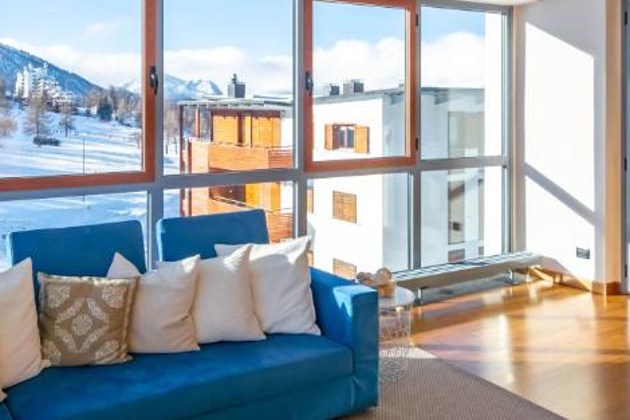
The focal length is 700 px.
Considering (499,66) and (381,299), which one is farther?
(499,66)

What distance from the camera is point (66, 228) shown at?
10.3 feet

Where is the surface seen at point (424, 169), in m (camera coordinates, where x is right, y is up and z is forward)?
(0.88, 0.34, 5.71)

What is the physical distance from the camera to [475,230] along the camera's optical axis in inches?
240

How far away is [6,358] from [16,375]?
3.1 inches

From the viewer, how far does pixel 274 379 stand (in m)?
2.95

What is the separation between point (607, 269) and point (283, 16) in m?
3.13

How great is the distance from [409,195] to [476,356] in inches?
70.1

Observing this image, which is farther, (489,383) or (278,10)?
(278,10)

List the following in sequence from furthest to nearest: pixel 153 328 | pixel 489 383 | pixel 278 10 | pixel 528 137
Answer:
pixel 528 137, pixel 278 10, pixel 489 383, pixel 153 328

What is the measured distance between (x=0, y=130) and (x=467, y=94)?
3.80 metres

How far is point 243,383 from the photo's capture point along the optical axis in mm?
2864

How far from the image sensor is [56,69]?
157 inches

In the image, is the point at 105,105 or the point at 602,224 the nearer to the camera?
the point at 105,105

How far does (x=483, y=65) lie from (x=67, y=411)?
4726mm

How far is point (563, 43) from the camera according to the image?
565cm

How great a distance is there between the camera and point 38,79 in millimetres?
3934

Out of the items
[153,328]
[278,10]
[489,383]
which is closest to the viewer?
[153,328]

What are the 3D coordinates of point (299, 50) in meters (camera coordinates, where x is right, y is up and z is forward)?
(-0.12, 1.16, 4.95)

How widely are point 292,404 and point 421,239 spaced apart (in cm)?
289

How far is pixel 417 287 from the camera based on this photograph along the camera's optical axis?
5.12m

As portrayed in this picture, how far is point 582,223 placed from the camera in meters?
5.67

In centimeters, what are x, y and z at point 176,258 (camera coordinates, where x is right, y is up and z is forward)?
(-70, -24, 349)
